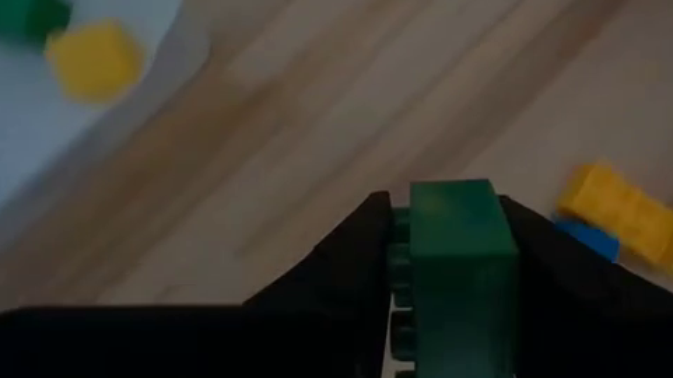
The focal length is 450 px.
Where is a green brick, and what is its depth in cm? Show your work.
Position in the image: (462, 240)
Endpoints: (412, 283), (516, 283)
Size in the image = 516 - 412 = 104 px
Physical size ≈ 1.8 cm
Distance from the camera = focal length × physical size / size in the image = 450 × 1.8 / 104 = 7.8 cm
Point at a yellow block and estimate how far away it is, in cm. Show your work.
Position in the image: (95, 56)
Endpoints: (84, 25), (109, 100)
Size in the image = √((109 - 84)² + (100 - 25)²) = 79 px
Physical size ≈ 3.7 cm
Distance from the camera = focal length × physical size / size in the image = 450 × 3.7 / 79 = 21.1 cm
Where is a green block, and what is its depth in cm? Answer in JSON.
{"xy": [11, 9], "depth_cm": 20.8}
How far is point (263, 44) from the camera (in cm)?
25.9
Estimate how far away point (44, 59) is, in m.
0.24
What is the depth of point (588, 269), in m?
0.07
